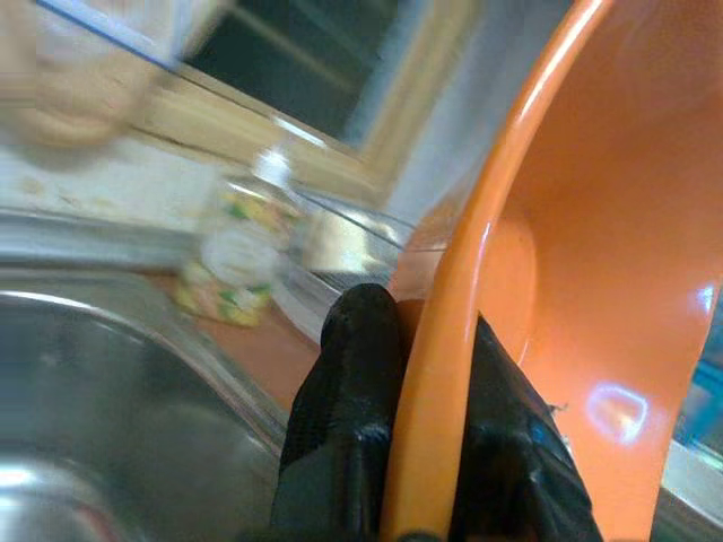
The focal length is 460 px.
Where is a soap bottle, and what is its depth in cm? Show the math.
Pixel: (227, 281)
Opposite edges: (213, 319), (277, 145)
Apparent size = √((277 − 213)² + (319 − 145)²) = 185 px
True size ≈ 15.8 cm
Distance = focal length × true size / apparent size = 460 × 15.8 / 185 = 39.3 cm
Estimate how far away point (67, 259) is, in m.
0.35
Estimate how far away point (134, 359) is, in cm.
32.8
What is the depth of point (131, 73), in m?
0.35
